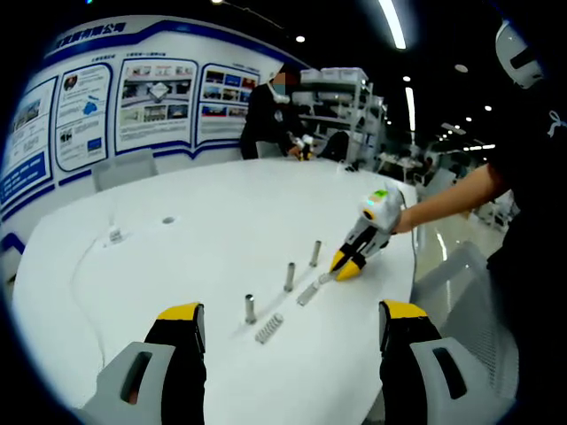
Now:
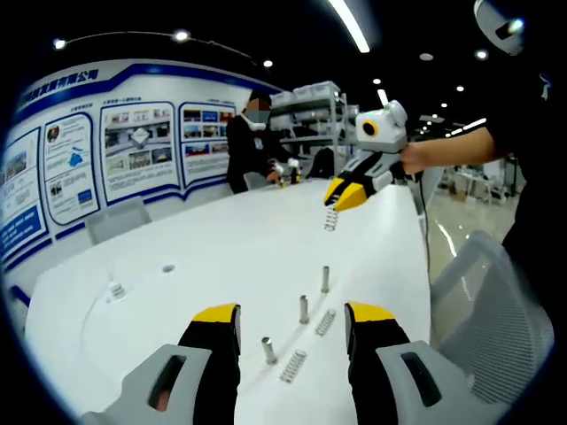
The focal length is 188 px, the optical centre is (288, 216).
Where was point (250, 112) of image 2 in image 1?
[276, 84]
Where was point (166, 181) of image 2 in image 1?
[177, 138]
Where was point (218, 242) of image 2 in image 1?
[220, 202]
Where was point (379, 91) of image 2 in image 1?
[407, 89]
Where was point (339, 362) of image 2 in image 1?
[315, 332]
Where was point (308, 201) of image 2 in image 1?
[316, 179]
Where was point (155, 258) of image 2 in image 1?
[157, 209]
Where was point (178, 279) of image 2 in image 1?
[176, 232]
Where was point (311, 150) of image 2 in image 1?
[327, 130]
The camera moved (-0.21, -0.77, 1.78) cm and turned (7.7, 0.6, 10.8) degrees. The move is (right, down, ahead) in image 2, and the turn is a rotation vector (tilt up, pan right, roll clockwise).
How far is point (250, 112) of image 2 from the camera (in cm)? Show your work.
In image 1: (276, 84)
Lens distortion: too large to triangulate
Depth by eye ≈ 138.5 cm
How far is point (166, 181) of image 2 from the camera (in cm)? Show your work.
In image 1: (177, 138)
Lens distortion: too large to triangulate
Depth by eye ≈ 182.5 cm
